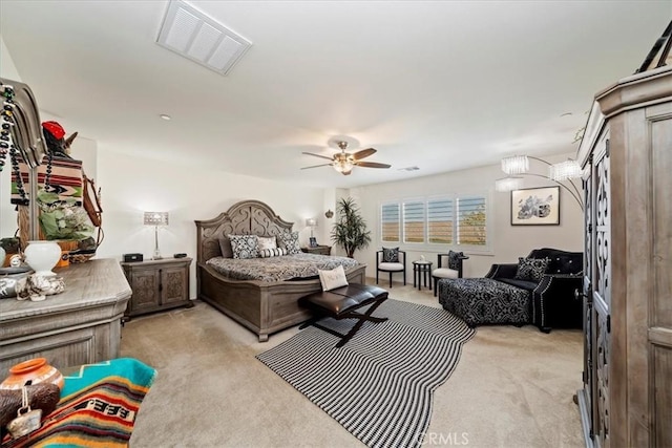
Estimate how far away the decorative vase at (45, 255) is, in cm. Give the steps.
Endpoints: (23, 254), (62, 254)
Real size ≈ 14.9 cm
Size in the image = 62 − 23 = 39 px
Focal length ≈ 250 px
Distance = focal length × real size ÷ size in the image = 250 × 14.9 ÷ 39 = 95.5 cm
